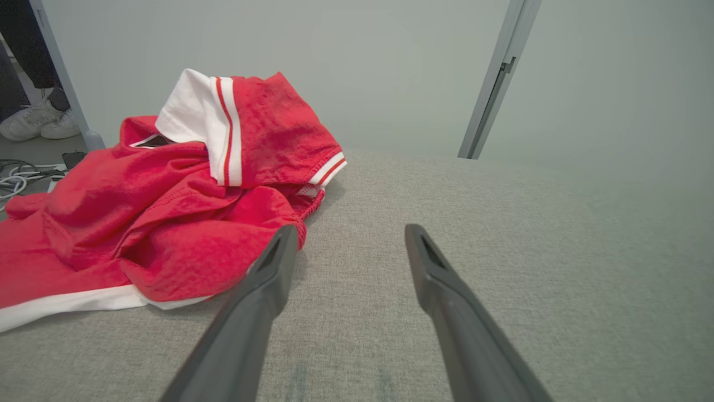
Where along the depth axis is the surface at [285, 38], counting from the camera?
~462 mm
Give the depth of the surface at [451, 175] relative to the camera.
~311 mm
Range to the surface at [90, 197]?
~170 mm
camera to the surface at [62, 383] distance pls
~130 mm
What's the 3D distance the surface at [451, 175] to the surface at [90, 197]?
~315 mm
